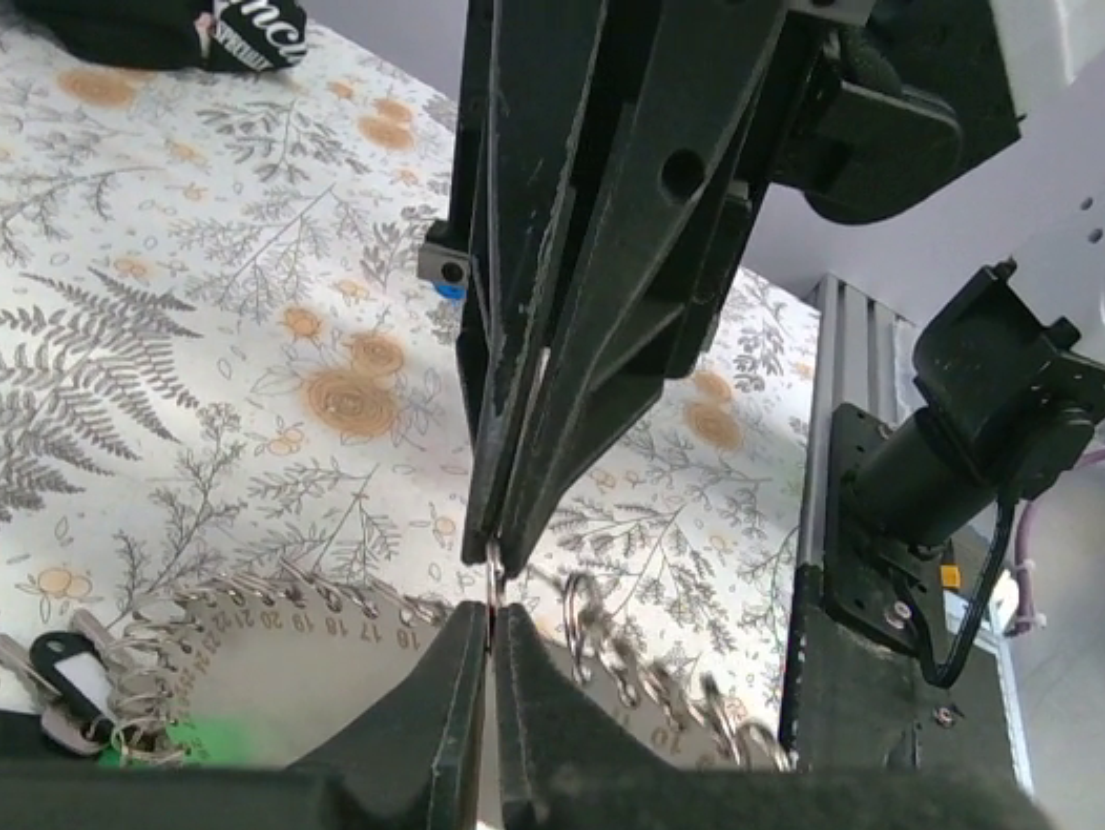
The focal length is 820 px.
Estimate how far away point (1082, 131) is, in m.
0.581
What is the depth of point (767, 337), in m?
0.587
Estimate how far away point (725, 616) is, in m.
0.380
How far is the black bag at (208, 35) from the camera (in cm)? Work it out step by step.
Real span ≈ 14.7 cm
Edge pixels: (55, 35), (305, 35)
Apparent span = 305 − 55 = 250 px
Depth = focal length × real span ÷ apparent span = 820 × 14.7 ÷ 250 = 48.2 cm
